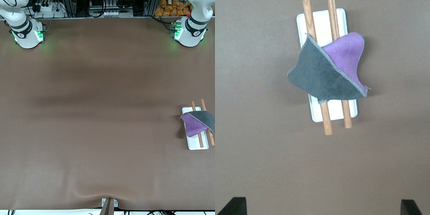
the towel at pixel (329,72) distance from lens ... 46.5 cm
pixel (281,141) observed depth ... 63.1 cm
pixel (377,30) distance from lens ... 57.6 cm
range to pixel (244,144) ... 63.7 cm
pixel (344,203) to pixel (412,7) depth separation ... 8.6 cm
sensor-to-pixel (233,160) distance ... 64.5 cm
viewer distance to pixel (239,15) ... 58.8 cm
